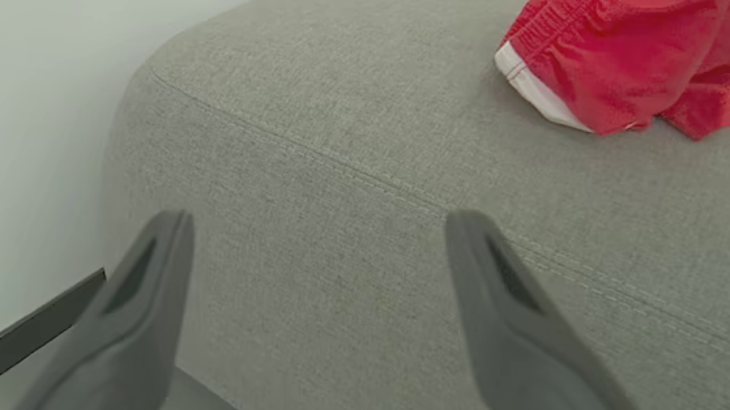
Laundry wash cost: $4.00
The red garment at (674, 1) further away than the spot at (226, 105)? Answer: no
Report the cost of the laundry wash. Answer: The laundry wash costs $4.00.
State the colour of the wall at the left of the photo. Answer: The wall is white or pale grey.
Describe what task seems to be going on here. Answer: The gripper seems to be about to pick up a piece of clothing.
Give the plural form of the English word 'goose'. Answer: Geese
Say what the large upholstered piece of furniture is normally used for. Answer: Sitting on
